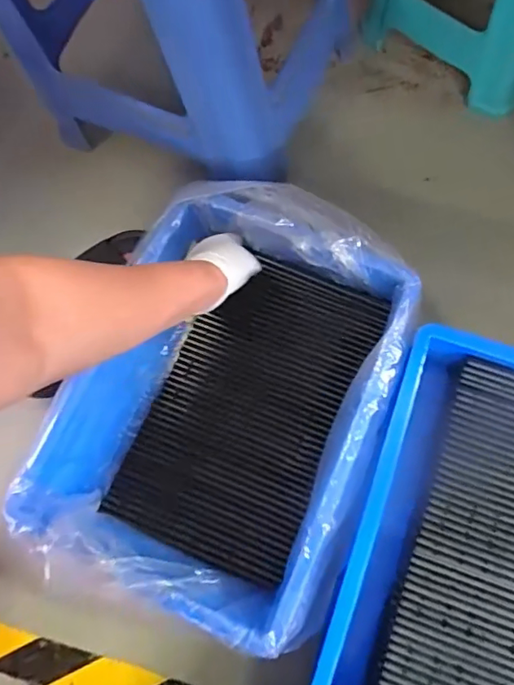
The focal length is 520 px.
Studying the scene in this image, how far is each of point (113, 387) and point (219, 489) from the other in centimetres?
17.2

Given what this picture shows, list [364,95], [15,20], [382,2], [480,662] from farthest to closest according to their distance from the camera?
1. [364,95]
2. [382,2]
3. [15,20]
4. [480,662]

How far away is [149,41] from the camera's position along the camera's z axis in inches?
31.64

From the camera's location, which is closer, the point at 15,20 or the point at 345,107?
the point at 15,20

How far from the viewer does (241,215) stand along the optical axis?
622mm

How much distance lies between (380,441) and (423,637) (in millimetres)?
192

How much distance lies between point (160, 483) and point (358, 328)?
0.297 metres

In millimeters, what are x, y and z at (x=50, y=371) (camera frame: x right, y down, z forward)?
(-138, 16, 384)

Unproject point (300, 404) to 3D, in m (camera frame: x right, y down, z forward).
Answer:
(0.057, 0.072, 0.650)

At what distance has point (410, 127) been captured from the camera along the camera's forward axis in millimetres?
750

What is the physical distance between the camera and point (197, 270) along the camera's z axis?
0.513m

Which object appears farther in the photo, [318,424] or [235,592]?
[318,424]

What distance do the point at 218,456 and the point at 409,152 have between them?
0.518m

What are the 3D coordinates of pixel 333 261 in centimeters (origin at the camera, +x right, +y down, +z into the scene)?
(9.1, -9.7, 59.6)

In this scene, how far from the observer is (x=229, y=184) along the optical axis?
61.7 cm

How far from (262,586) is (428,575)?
0.586 ft

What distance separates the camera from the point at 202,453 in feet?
2.174

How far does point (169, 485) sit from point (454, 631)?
0.342 metres

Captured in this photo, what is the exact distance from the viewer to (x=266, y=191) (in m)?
0.610

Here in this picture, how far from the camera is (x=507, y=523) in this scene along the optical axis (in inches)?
21.09

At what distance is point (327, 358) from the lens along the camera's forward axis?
65.3cm

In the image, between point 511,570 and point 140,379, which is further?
point 140,379

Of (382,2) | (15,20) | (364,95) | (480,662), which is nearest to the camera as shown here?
(480,662)
